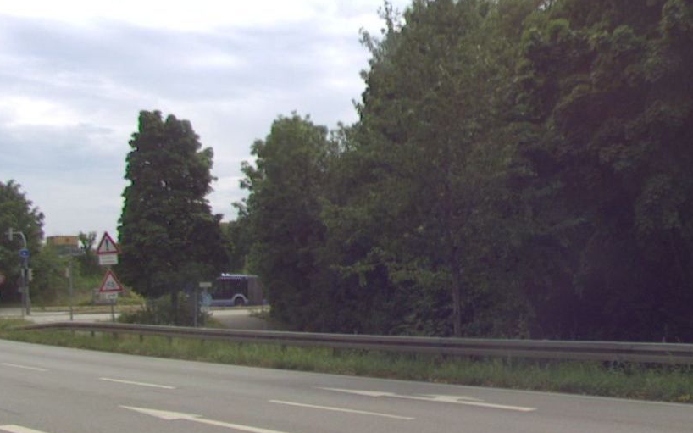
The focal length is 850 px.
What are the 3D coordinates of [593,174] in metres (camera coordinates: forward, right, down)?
(18.27, 5.45, -0.90)

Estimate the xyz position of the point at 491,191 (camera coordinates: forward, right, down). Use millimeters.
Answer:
(18706, 3247, -562)

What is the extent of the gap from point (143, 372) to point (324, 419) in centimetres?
977

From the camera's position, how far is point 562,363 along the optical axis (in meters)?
14.5

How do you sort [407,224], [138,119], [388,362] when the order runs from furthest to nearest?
1. [138,119]
2. [407,224]
3. [388,362]

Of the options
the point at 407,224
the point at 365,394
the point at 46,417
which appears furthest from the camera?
the point at 407,224

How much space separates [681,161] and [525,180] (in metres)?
3.56

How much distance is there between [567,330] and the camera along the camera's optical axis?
2765cm

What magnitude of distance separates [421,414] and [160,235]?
3466 centimetres

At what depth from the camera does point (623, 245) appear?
2395 cm

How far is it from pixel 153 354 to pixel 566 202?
40.4 feet

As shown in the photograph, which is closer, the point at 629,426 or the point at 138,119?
the point at 629,426

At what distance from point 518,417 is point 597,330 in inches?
573

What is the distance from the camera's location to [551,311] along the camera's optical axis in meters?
25.4

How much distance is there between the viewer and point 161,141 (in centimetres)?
4573

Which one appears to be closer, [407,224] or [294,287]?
[407,224]

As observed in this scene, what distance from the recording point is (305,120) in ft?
157

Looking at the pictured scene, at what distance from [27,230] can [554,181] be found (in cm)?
6529

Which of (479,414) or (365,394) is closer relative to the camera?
(479,414)

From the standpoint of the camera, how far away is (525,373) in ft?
47.8

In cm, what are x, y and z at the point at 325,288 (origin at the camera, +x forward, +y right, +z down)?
(3716, -84, 309)

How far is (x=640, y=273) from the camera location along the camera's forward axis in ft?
88.0

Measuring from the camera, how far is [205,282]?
145 feet
